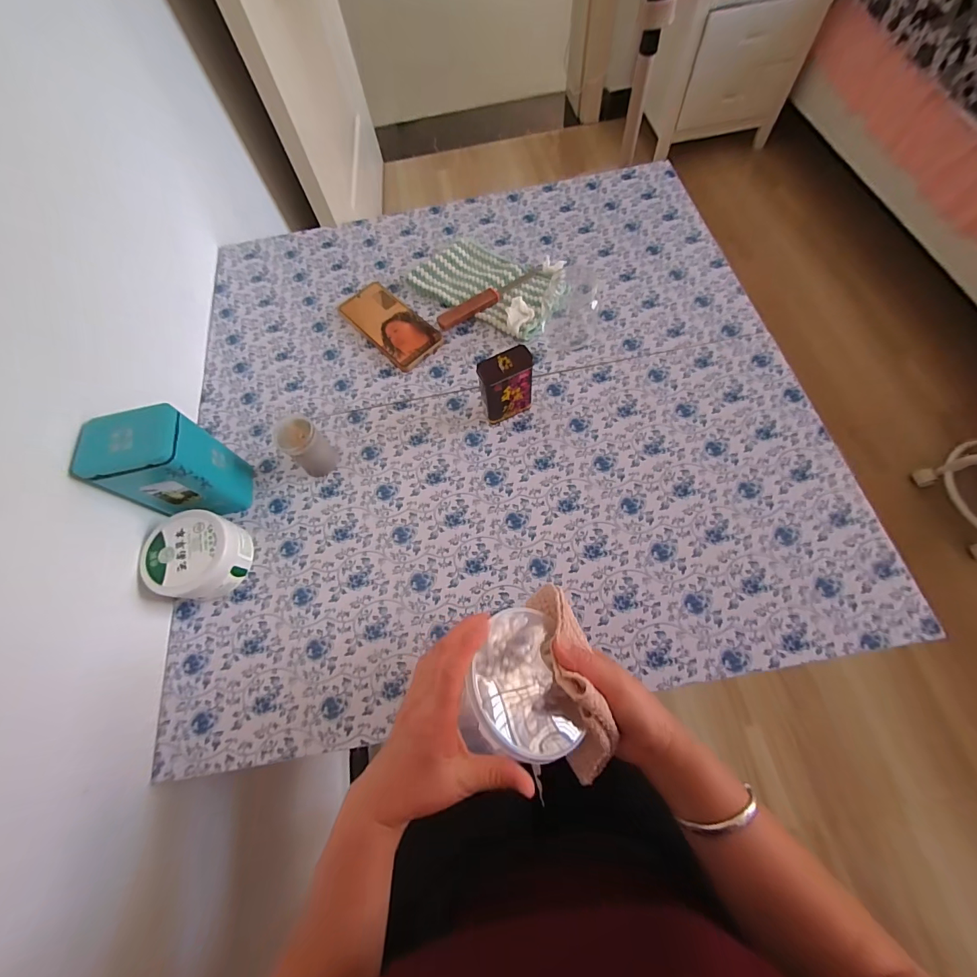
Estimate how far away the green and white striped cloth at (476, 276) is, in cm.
60.6
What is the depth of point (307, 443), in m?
0.462
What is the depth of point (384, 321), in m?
0.594
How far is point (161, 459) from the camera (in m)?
0.415
